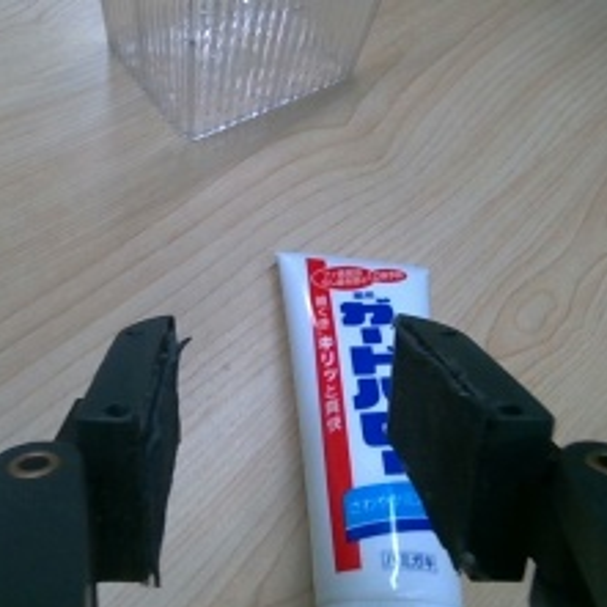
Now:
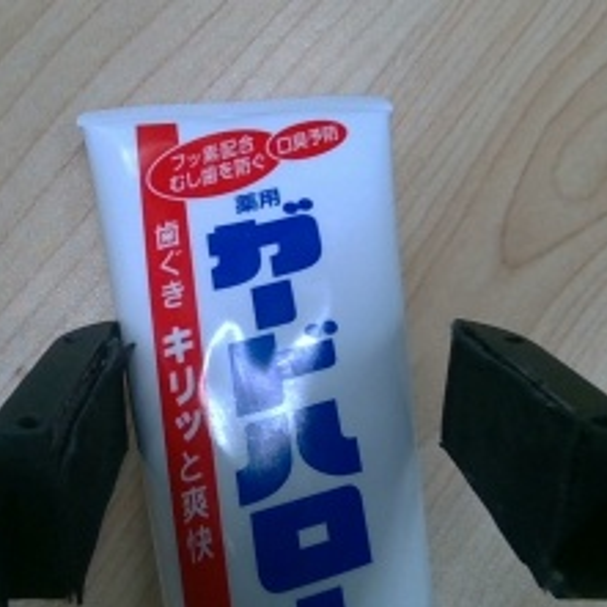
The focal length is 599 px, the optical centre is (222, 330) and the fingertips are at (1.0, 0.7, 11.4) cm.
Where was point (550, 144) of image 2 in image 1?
[512, 303]
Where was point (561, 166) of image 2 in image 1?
[519, 314]
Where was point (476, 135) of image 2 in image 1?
[472, 294]
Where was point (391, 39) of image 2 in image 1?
[428, 245]
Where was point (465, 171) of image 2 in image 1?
[466, 310]
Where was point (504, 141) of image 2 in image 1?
[487, 298]
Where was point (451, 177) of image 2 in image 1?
[459, 311]
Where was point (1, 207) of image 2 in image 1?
[226, 288]
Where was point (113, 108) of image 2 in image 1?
[288, 254]
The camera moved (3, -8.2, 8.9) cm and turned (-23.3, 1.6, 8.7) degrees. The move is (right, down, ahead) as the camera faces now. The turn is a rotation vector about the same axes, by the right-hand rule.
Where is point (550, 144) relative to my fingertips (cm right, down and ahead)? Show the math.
In image 1: (512, 303)
Lens distortion: small
Corrected for the turn = (512, 303) rotated by (23.3, -1.6, -8.7) degrees = (498, -8)
Parallax in y = -8 - 144 = -152 px
Pixels from centre = -8 - 330 = -338 px
Depth = (focal length * move down - pixels from centre * move ahead) / parallax = (599 * (-8.2) - (-338) * 8.9) / (-152) = (-4911.8 - (-3008.2)) / (-152) = -1903.6 / (-152) = 12.5 cm
Right of the camera = (x - centre x) * depth / focal length = (550 - 222) * 12.5 / 599 = 6.8 cm
Down from the camera = (y - centre y) * depth / focal length = (144 - 330) * 12.5 / 599 = -3.9 cm
From the fingertips = (right, down, depth) - fingertips = (6.8, -3.9, 12.5) - (1.0, 0.7, 11.4) = (5.8, -4.6, 1.1) cm
Is that point where the fingertips would close? no
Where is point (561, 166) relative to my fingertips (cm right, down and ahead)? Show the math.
In image 1: (519, 314)
Lens distortion: small
Corrected for the turn = (519, 314) rotated by (23.3, -1.6, -8.7) degrees = (505, 5)
Parallax in y = 5 - 166 = -161 px
Pixels from centre = 5 - 330 = -325 px
Depth = (focal length * move down - pixels from centre * move ahead) / parallax = (599 * (-8.2) - (-325) * 8.9) / (-161) = (-4911.8 - (-2892.5)) / (-161) = -2019.3 / (-161) = 12.5 cm
Right of the camera = (x - centre x) * depth / focal length = (561 - 222) * 12.5 / 599 = 7.1 cm
Down from the camera = (y - centre y) * depth / focal length = (166 - 330) * 12.5 / 599 = -3.4 cm
From the fingertips = (right, down, depth) - fingertips = (7.1, -3.4, 12.5) - (1.0, 0.7, 11.4) = (6.1, -4.1, 1.1) cm
Is that point where the fingertips would close? no
